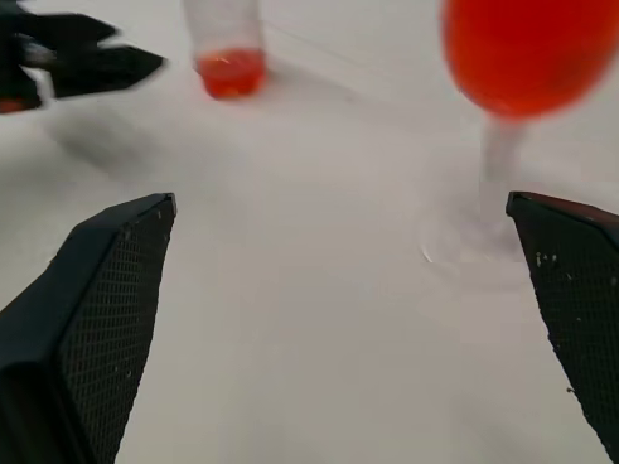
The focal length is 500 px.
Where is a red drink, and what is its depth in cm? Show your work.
Position in the image: (232, 72)
Edges: (202, 78), (265, 67)
Apparent size = √((265 - 202)² + (78 - 67)²) = 64 px
Physical size ≈ 5.1 cm
Depth = focal length × physical size / apparent size = 500 × 5.1 / 64 = 39.8 cm
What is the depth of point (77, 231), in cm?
7.6
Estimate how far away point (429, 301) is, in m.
0.238
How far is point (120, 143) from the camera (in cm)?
35.2
